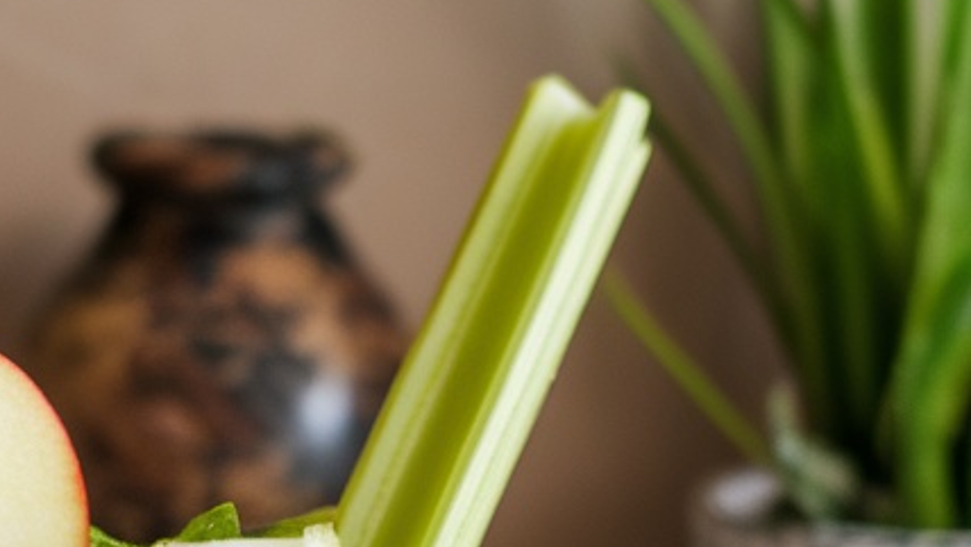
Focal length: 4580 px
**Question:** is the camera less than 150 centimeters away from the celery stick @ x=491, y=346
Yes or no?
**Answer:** yes

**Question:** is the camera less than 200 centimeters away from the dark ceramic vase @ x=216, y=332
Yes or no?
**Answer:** yes

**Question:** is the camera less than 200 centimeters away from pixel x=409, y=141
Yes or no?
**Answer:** yes

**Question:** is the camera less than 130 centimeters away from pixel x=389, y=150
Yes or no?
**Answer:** yes

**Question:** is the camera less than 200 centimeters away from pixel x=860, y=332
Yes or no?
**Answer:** yes

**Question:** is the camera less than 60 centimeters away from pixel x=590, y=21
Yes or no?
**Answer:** no

